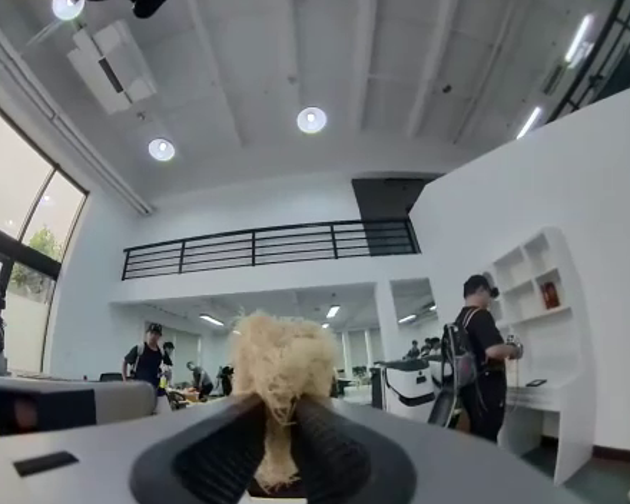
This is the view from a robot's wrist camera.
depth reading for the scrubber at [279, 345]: 0.10 metres
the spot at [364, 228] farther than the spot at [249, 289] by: 0.82 metres
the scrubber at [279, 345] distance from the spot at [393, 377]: 2.60 metres
